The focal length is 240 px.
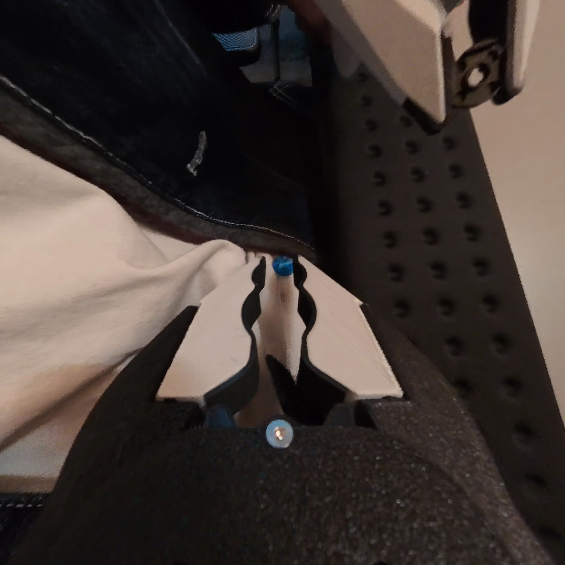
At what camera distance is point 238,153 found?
0.157 m

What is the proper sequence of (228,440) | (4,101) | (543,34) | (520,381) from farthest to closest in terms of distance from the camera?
(543,34) → (520,381) → (4,101) → (228,440)

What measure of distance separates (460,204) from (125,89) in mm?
186

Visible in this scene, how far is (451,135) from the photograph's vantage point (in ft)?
0.518

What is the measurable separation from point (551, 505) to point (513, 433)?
0.103 feet

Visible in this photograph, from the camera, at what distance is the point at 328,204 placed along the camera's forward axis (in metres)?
0.167

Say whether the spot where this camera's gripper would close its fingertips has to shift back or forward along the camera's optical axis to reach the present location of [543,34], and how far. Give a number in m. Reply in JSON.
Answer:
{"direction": "forward", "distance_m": 0.041}

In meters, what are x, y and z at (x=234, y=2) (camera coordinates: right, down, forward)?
(-0.034, -0.197, 0.167)

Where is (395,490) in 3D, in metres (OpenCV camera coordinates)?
(0.021, 0.038, 0.043)

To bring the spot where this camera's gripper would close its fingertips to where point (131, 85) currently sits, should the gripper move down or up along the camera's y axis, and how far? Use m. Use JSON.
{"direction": "up", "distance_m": 0.069}

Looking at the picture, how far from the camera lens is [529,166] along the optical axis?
0.556 ft

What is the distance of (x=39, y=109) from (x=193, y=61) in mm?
84

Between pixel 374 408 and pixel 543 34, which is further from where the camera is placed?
pixel 543 34

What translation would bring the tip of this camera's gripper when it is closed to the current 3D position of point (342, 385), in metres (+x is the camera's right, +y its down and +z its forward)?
(0.017, 0.044, -0.087)

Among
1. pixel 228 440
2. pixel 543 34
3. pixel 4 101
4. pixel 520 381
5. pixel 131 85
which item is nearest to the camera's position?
pixel 228 440

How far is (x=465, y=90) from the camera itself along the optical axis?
7.4 cm

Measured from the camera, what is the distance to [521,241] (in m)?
0.158

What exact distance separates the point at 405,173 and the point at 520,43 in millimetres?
88

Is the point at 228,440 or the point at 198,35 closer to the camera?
the point at 228,440

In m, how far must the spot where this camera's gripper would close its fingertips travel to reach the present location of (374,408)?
0.106

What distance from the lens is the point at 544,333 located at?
0.474 ft

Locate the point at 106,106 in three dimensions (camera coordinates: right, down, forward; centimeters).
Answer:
(-7.0, -7.0, 9.4)

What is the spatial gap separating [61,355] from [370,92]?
23.0cm

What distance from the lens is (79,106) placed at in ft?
0.282

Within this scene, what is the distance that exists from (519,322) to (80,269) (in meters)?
0.207

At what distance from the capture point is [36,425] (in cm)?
9.6

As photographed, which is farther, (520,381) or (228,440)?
(520,381)
